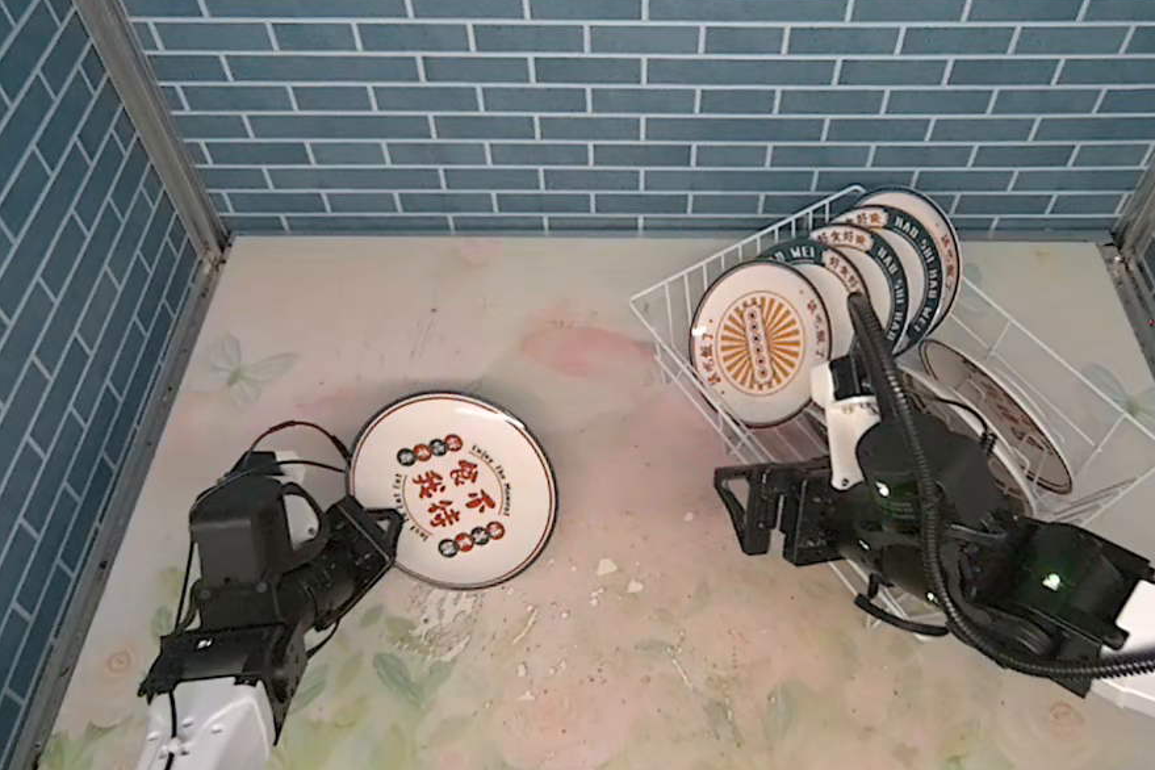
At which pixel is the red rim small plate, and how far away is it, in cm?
(946, 238), 103.0 cm
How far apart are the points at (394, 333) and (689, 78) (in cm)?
44.9
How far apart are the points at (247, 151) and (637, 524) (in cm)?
65.2
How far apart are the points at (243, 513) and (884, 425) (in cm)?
42.1
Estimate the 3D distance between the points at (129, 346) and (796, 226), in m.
0.762
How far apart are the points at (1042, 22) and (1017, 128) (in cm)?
14.2
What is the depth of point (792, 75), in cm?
108.3
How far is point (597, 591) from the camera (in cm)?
93.5
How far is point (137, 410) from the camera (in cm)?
111.1
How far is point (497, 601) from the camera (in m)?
0.927
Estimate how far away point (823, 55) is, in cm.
106.4
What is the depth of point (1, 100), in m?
0.865
